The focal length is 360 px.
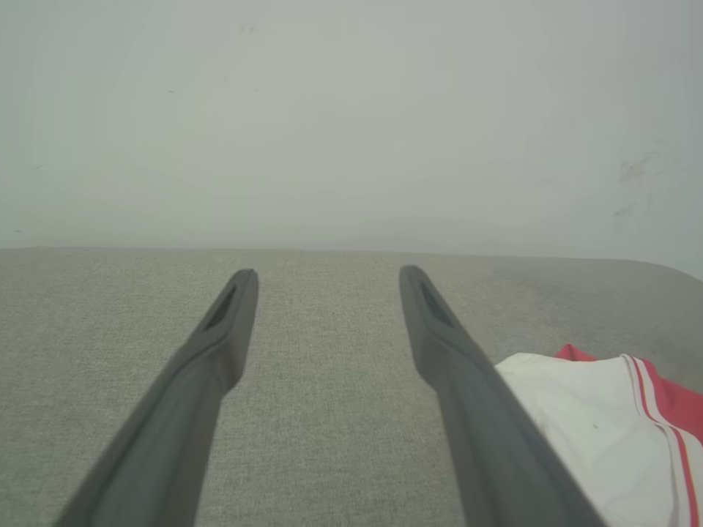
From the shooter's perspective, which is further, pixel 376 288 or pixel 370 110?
pixel 370 110

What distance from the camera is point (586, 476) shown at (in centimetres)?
21.2

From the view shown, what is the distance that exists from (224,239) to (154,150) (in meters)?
0.179

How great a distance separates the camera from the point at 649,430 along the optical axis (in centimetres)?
23.3

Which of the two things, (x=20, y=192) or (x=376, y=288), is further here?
(x=20, y=192)

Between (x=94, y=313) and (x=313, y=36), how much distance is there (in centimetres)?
44.7

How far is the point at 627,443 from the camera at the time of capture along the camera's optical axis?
0.742ft

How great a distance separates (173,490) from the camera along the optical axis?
5.7 centimetres

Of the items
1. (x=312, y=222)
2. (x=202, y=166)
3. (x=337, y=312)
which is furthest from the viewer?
(x=312, y=222)

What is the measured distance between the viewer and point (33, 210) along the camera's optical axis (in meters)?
0.547

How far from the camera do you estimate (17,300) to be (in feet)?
1.049

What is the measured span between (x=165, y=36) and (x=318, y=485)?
558 millimetres

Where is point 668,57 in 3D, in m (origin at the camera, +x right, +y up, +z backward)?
(0.558, 0.363, -0.598)

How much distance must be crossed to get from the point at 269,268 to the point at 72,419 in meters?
0.232

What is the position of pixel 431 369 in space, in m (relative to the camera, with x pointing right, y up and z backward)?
(0.018, -0.024, -0.081)

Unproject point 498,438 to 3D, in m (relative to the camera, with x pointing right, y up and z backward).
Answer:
(0.024, -0.029, -0.060)

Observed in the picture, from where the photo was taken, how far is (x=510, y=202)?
27.24 inches

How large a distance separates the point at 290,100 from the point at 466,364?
1.788 feet

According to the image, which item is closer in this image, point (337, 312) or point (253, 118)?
point (337, 312)

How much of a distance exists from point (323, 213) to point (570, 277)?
1.286ft

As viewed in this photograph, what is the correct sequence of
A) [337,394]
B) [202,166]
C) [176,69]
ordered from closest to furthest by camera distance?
[337,394], [176,69], [202,166]

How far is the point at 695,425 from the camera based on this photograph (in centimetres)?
23.6

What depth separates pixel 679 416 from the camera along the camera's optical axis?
0.800ft
